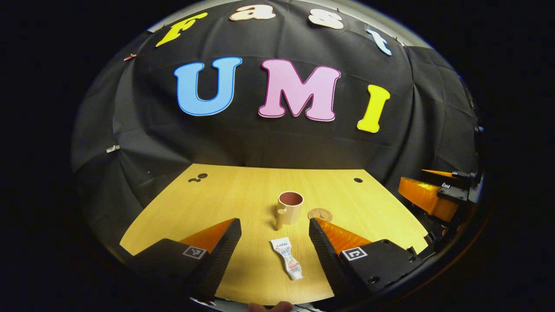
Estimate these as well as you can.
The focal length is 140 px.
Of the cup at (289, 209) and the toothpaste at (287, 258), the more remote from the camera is the cup.
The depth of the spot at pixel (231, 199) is 49.9 centimetres.
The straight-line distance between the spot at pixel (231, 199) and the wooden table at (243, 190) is 7.7 centimetres.
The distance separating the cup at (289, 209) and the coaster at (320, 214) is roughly 15.8 centimetres.
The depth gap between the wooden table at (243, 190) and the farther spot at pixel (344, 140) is 10.9 centimetres.
